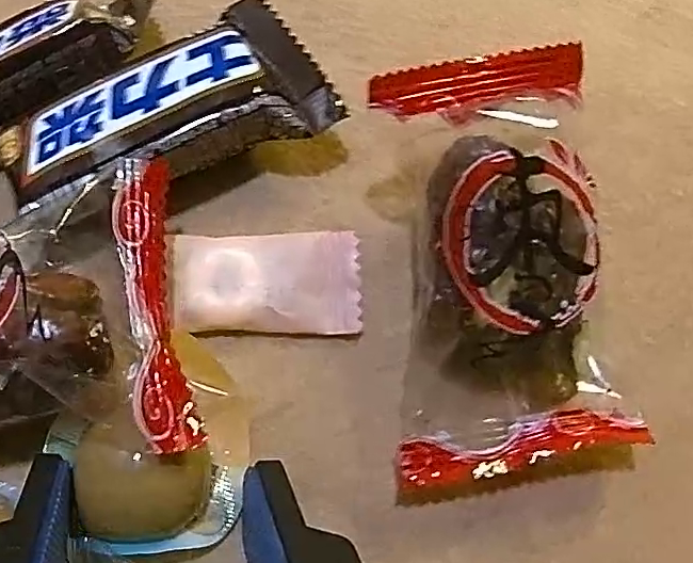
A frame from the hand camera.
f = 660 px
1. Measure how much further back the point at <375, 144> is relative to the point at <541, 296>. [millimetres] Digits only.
33
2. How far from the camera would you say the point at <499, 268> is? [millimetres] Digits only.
115
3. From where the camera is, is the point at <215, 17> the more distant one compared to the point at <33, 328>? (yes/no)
Yes.
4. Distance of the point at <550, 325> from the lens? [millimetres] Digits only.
116
